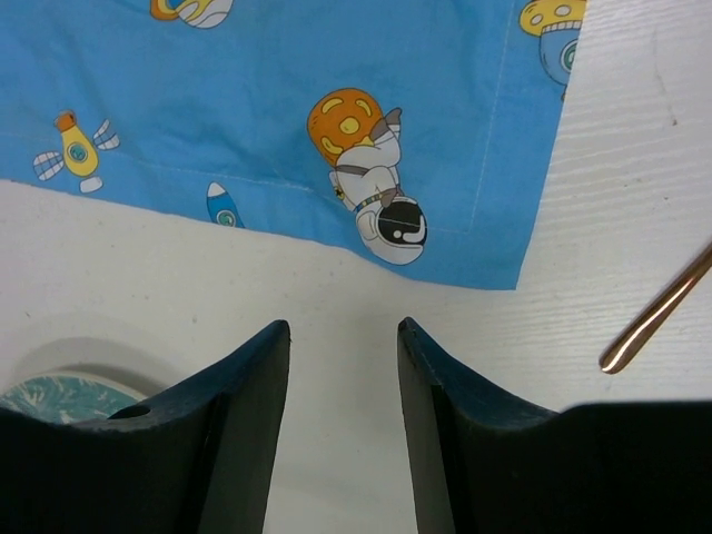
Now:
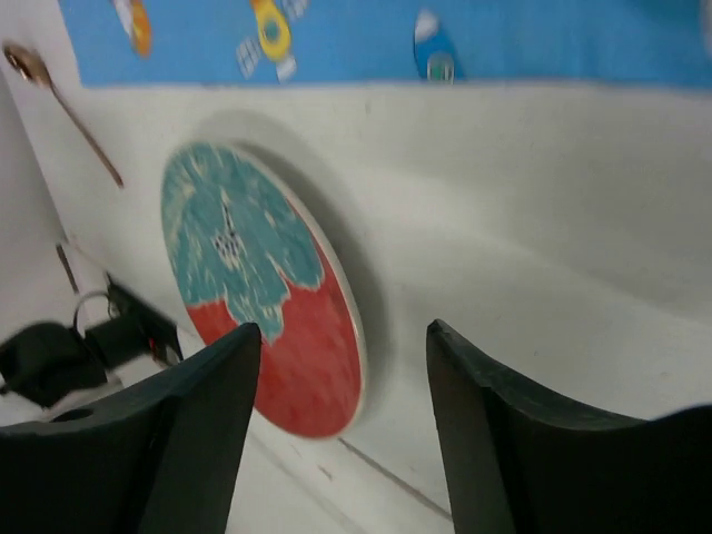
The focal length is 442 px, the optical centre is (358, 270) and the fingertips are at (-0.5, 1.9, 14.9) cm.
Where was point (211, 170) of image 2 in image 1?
[47, 397]
